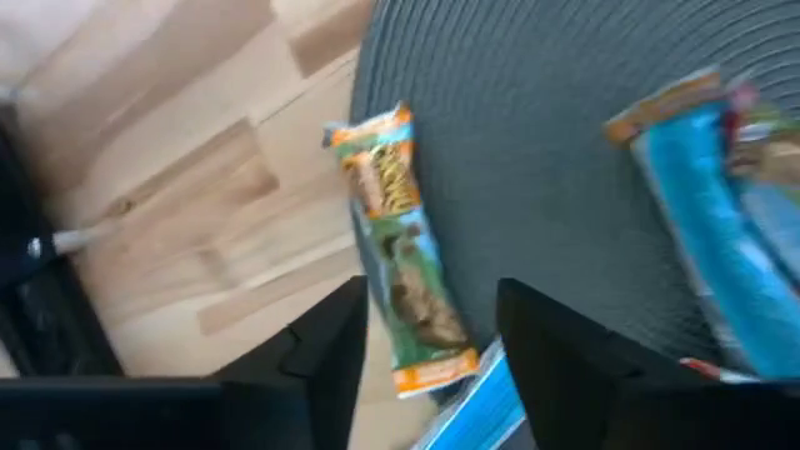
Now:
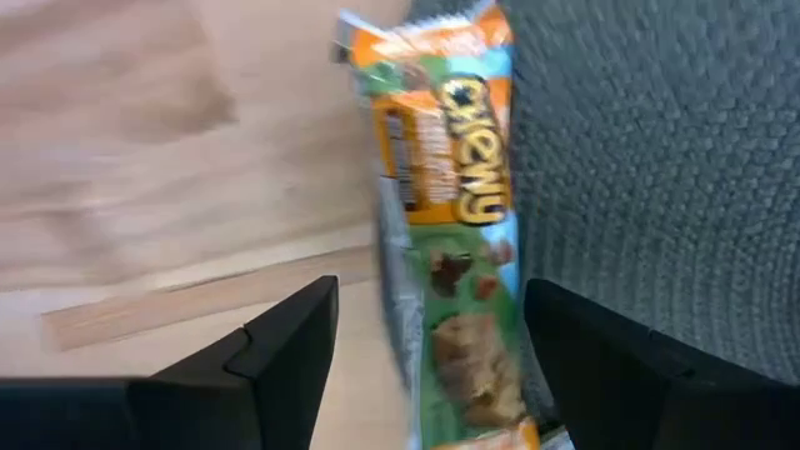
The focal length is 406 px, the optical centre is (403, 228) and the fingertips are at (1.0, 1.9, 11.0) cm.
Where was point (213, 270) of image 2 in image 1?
[277, 272]
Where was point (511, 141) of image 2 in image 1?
[411, 168]
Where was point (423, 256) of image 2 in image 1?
[376, 236]
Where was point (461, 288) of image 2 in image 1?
[395, 251]
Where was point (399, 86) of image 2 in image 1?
[352, 153]
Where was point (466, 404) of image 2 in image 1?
[415, 326]
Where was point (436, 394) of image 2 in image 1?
[399, 322]
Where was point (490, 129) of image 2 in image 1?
[399, 165]
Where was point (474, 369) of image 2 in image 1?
[413, 301]
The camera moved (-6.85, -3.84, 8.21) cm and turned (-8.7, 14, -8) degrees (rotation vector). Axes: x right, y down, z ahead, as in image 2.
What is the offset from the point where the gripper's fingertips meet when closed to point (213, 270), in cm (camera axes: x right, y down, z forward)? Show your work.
Same point in image 1: (277, 272)
Lens distortion: small
Corrected for the turn = (277, 272) rotated by (8.7, -14, 8) degrees = (156, 184)
Parallax in y = 184 − 270 = -86 px
Pixels from centre = 184 − 228 = -44 px
Depth = (focal length × move down − pixels from centre × move ahead) ÷ parallax = (406 × (-3.84) − (-44) × 8.21) ÷ (-86) = (-1559.04 − (-361.24)) ÷ (-86) = -1197.8 ÷ (-86) = 13.9 cm
Right of the camera = (x − centre x) × depth ÷ focal length = (213 − 403) × 13.9 ÷ 406 = -6.5 cm
Down from the camera = (y − centre y) × depth ÷ focal length = (270 − 228) × 13.9 ÷ 406 = 1.4 cm
From the fingertips = (right, down, depth) − fingertips = (-6.5, 1.4, 13.9) − (1.0, 1.9, 11.0) = (-7.5, -0.5, 2.9) cm
Is that point where the fingertips would close? no
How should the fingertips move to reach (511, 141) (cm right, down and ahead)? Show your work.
Same point in image 1: (411, 168)
Lens distortion: small
Corrected for the turn = (411, 168) rotated by (8.7, -14, 8) degrees = (322, 95)
Parallax in x = 322 − 511 = -189 px
Pixels from centre = 322 − 403 = -81 px
Depth = (focal length × move right − pixels from centre × move ahead) ÷ parallax = (406 × (-6.85) − (-81) × 8.21) ÷ (-189) = (-2781.1 − (-665.01)) ÷ (-189) = -2116.09 ÷ (-189) = 11.2 cm
Right of the camera = (x − centre x) × depth ÷ focal length = (511 − 403) × 11.2 ÷ 406 = 3.0 cm
Down from the camera = (y − centre y) × depth ÷ focal length = (141 − 228) × 11.2 ÷ 406 = -2.4 cm
From the fingertips = (right, down, depth) − fingertips = (3.0, -2.4, 11.2) − (1.0, 1.9, 11.0) = (2.0, -4.3, 0.2) cm
Is that point where the fingertips would close? no
